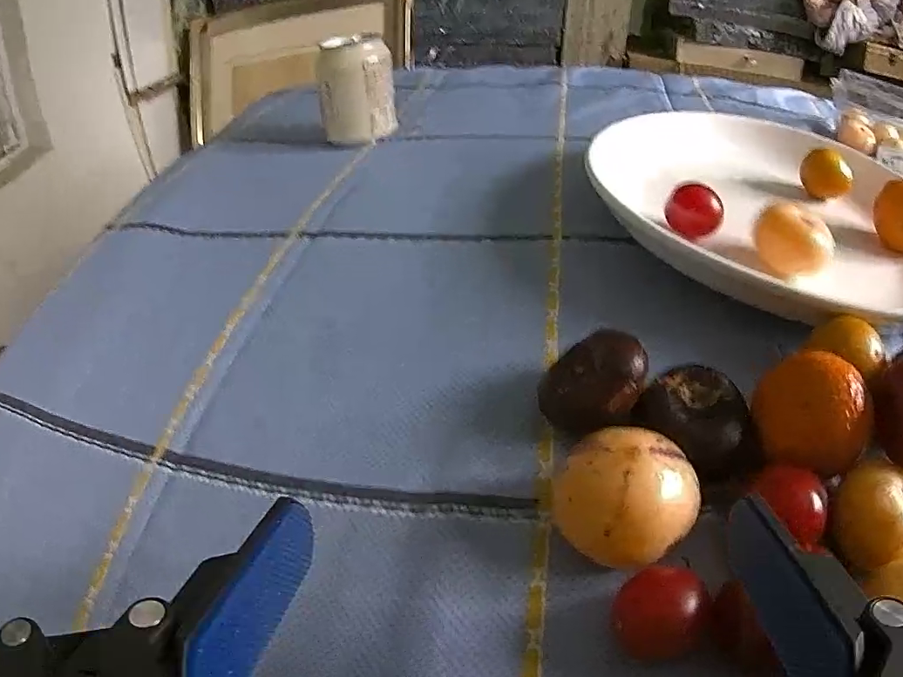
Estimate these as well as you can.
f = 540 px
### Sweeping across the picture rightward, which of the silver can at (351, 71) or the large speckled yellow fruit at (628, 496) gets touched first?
The silver can

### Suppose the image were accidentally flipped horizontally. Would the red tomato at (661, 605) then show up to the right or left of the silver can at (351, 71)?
Left

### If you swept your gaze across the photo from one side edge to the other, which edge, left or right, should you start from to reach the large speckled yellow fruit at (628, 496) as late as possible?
Left

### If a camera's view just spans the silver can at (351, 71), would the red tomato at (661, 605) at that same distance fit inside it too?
Yes

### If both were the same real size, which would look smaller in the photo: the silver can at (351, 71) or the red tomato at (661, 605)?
The silver can

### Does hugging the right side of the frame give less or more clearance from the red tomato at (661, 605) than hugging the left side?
Less

